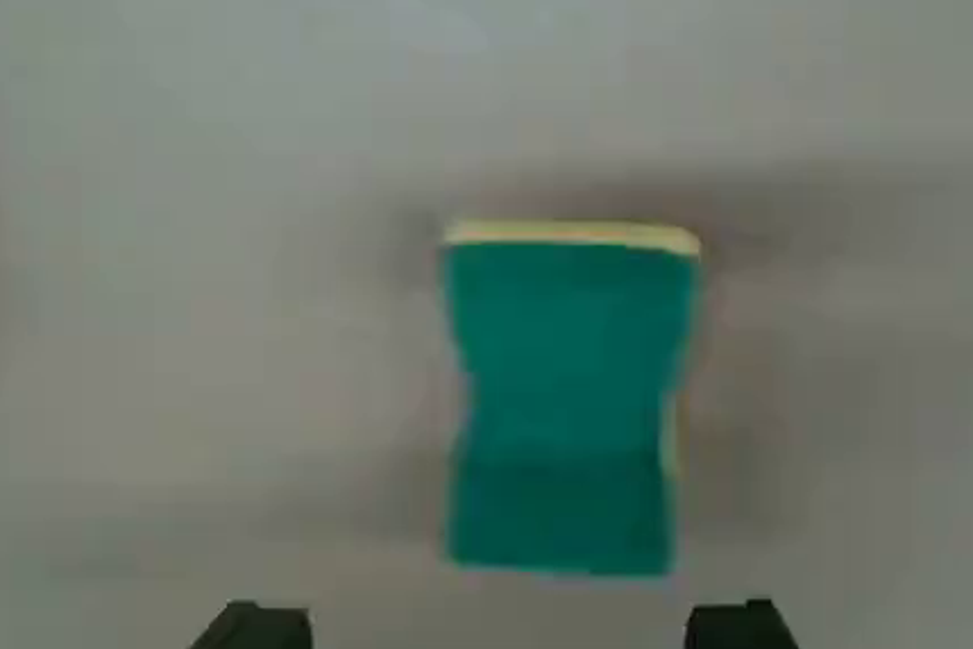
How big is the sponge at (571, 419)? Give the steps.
Actual size: about 10.2 cm
Opposite edges: (571, 223), (571, 572)
Apparent size = 572 - 223 = 349 px
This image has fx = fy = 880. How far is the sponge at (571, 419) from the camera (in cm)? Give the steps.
Depth = focal length * actual size / apparent size = 880 * 10.2 / 349 = 25.7 cm
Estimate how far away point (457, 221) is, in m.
0.262
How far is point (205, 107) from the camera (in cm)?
25.5
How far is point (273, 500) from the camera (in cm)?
29.0
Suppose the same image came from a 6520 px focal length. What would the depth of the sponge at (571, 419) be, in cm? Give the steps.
Depth = focal length * actual size / apparent size = 6520 * 10.2 / 349 = 190.6 cm
